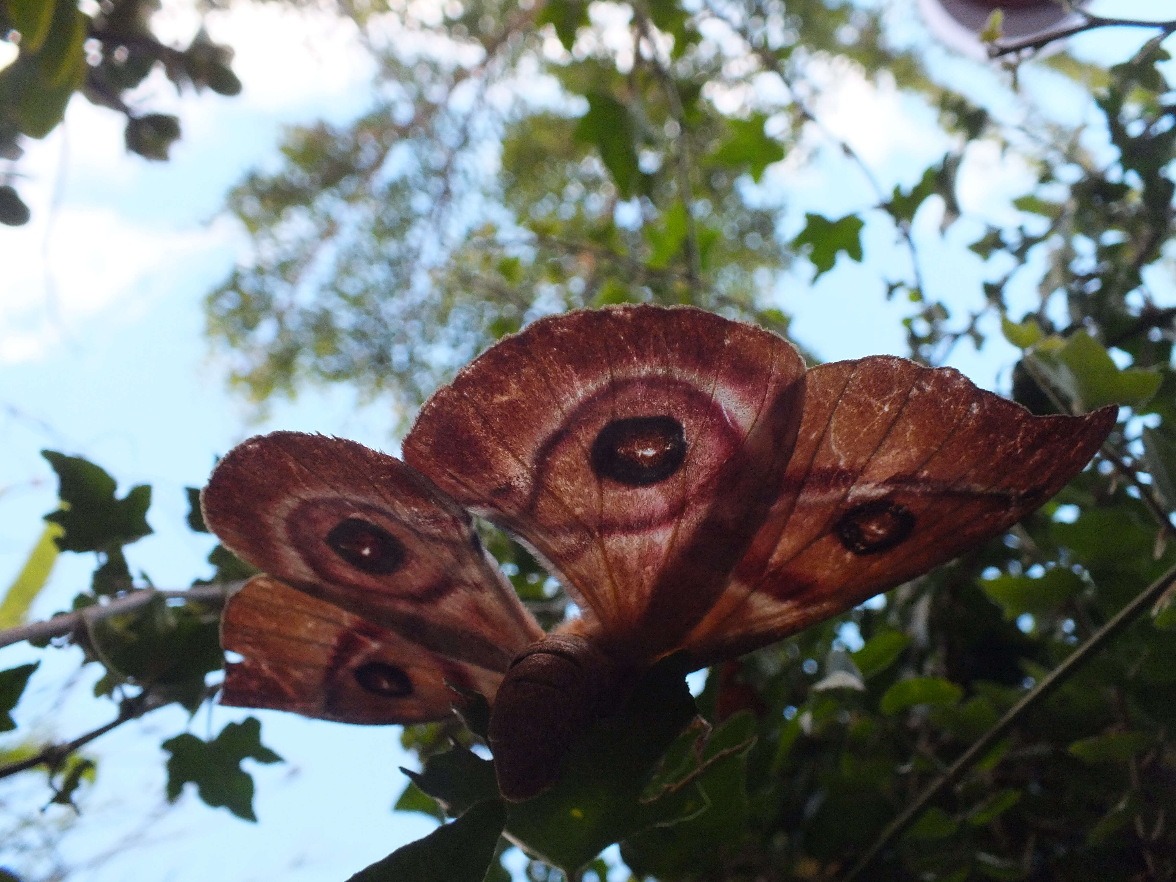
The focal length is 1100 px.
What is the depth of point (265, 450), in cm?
14.3
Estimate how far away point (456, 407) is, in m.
0.135
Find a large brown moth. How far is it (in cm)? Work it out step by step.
Location: (619, 517)
Edge pixels: (223, 616), (1113, 412)
Span in the image = √((1113 - 223)² + (616 - 412)²) = 913 px
Physical span ≈ 11.7 cm
Distance = focal length · physical span / span in the image = 1100 · 11.7 / 913 = 14.1 cm
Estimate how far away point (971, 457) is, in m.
0.137
